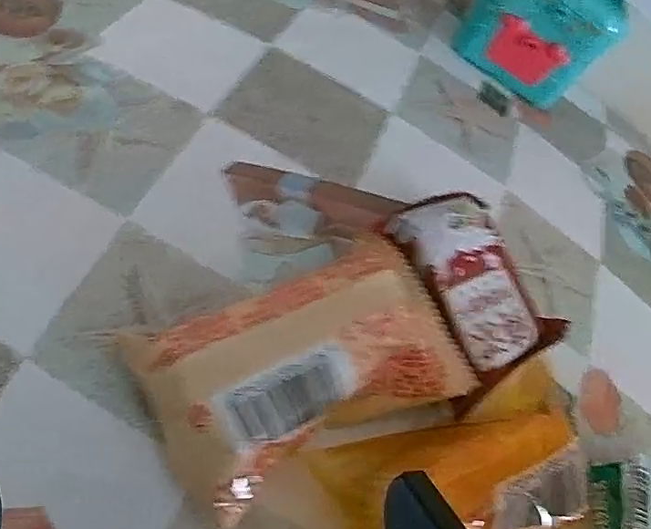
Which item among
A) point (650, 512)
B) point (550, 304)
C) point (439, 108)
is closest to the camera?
point (650, 512)

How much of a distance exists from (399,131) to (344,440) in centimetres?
14.9

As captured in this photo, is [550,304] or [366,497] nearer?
[366,497]

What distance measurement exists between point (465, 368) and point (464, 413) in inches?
0.60

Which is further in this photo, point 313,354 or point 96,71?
point 96,71

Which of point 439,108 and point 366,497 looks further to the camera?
point 439,108

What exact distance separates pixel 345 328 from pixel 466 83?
0.199m

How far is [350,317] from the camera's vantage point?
0.166 meters

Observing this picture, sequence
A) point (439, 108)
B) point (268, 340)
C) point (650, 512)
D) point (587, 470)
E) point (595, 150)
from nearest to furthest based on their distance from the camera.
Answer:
point (268, 340) → point (650, 512) → point (587, 470) → point (439, 108) → point (595, 150)

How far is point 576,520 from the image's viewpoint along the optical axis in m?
0.162

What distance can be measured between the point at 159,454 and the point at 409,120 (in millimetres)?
191

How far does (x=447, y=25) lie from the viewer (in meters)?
0.325

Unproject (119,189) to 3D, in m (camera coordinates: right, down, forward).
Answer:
(-0.074, -0.029, 0.194)

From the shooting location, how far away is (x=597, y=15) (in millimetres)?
249

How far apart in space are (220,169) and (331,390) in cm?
10.3

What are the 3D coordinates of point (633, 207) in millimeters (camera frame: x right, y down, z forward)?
(197, -40, 315)

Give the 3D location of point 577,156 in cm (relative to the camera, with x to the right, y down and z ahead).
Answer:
(15.5, -6.7, 31.2)

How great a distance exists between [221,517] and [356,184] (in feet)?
0.477

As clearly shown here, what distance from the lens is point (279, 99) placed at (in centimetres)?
24.2

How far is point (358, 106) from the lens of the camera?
25.8 centimetres

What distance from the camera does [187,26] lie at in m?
0.246

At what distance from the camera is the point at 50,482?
0.142 metres

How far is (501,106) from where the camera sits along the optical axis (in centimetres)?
30.4
